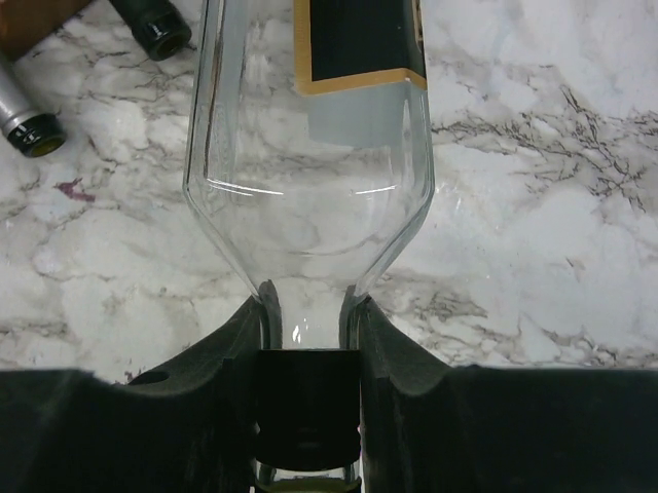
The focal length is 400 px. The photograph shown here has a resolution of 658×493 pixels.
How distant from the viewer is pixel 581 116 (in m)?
0.26

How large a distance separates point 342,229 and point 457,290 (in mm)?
146

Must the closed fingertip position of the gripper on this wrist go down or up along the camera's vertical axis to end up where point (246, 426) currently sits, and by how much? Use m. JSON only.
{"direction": "down", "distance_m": 0.024}

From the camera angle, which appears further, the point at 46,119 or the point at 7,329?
the point at 7,329

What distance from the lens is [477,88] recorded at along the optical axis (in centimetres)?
25.5

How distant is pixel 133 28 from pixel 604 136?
292 millimetres

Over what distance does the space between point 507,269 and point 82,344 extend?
0.29 metres

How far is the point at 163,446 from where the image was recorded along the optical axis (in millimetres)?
54

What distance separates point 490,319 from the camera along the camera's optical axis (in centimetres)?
27.2

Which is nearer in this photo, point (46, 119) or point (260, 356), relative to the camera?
point (260, 356)

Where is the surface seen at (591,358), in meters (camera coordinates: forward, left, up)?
(0.274, -0.179, -0.075)

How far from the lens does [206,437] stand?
6.8 cm

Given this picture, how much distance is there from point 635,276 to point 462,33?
0.20 m

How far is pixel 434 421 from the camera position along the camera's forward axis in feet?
0.15

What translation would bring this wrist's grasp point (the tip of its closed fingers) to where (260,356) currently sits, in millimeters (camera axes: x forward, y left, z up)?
(-36, 14, -11)

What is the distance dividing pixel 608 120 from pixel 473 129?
8.7 cm

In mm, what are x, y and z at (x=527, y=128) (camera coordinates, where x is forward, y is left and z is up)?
(257, -126, 78)

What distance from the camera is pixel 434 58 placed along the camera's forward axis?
0.25m

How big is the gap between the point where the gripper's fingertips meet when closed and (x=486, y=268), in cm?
16.1

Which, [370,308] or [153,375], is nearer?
[153,375]

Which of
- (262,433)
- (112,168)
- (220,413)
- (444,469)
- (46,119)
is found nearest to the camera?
(444,469)

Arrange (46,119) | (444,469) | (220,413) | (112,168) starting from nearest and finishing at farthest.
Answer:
(444,469) < (220,413) < (46,119) < (112,168)

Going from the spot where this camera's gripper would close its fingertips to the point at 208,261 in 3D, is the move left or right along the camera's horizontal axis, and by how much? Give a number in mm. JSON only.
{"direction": "left", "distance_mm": 77}

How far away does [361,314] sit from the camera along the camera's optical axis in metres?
0.12

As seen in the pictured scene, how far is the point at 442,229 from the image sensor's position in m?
0.27

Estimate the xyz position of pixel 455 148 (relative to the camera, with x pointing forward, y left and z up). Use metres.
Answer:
(0.259, -0.080, 0.065)
